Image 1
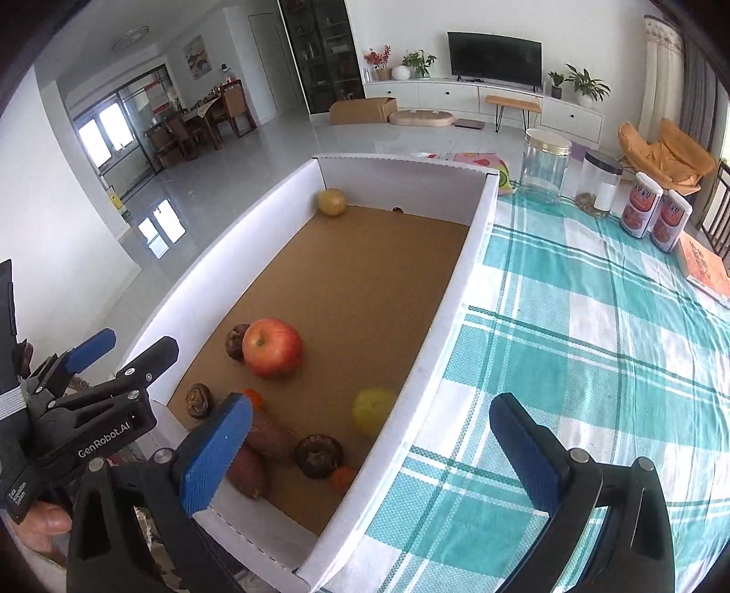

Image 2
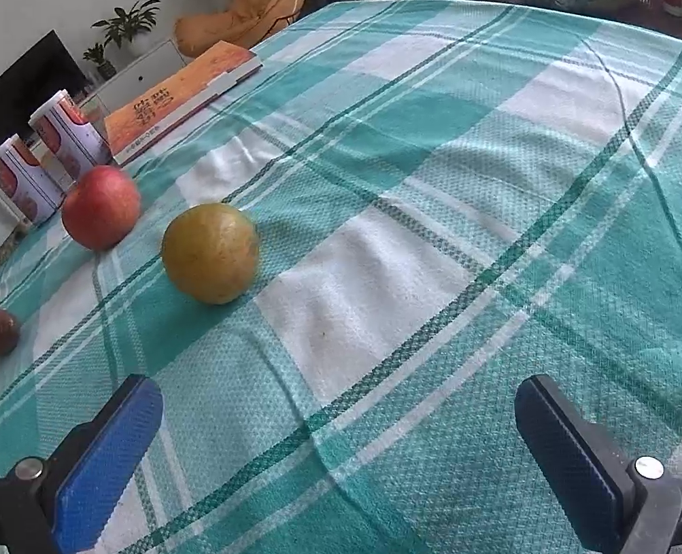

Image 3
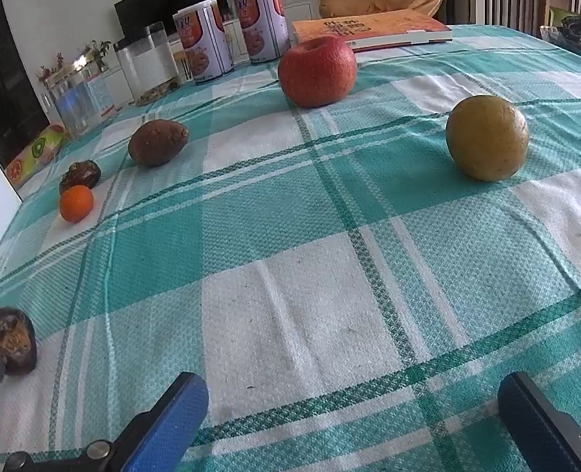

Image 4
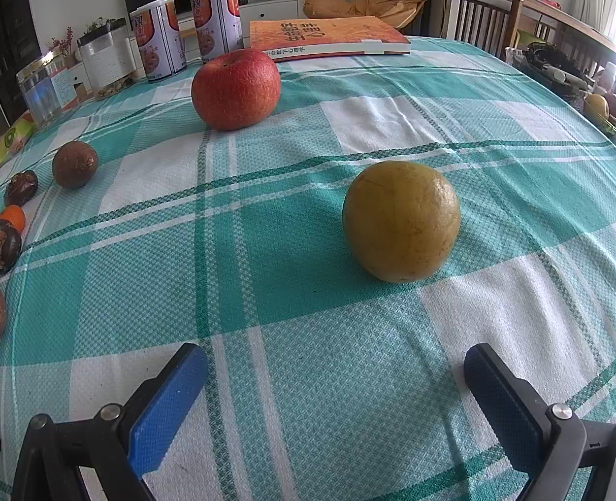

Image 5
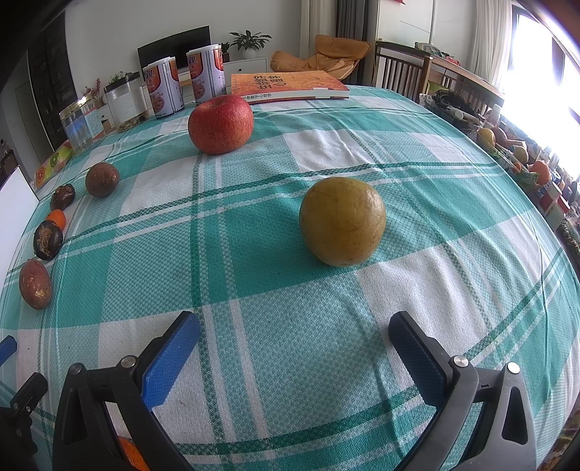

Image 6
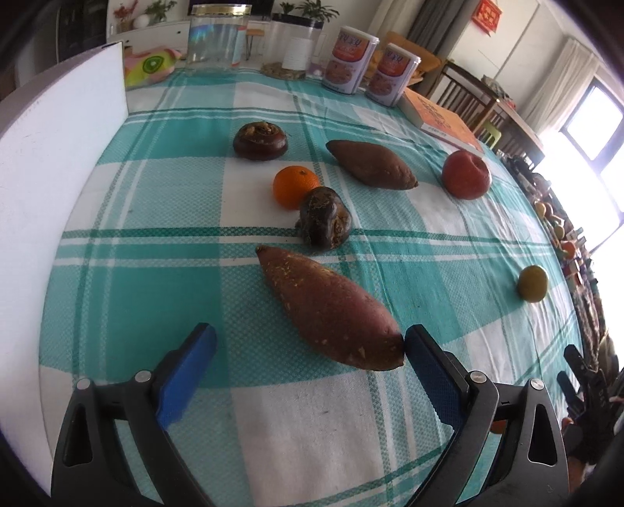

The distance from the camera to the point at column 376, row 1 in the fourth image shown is one thousand four hundred eighteen millimetres.
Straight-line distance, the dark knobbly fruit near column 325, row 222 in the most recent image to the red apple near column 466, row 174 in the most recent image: two hundred sixteen millimetres.
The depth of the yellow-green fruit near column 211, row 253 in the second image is one hundred eighty-one millimetres.
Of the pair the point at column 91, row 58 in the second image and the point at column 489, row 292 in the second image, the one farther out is the point at column 91, row 58 in the second image.
